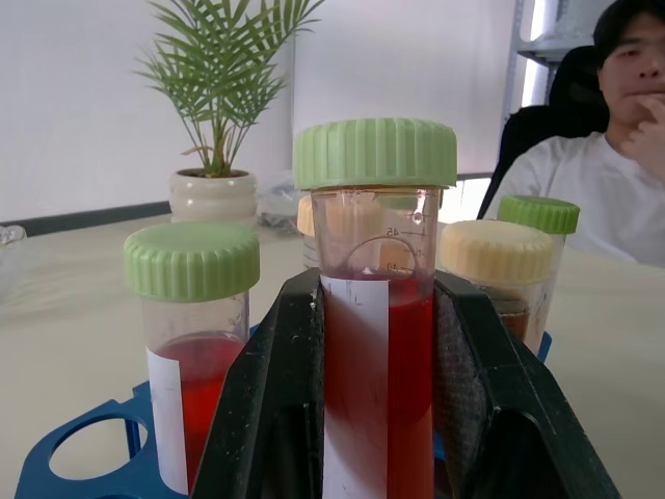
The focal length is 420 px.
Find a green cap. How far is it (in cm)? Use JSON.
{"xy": [188, 262], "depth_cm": 10.1}
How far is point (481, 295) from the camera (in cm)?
7.6
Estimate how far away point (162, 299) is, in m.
0.102
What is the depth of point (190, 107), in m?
0.422
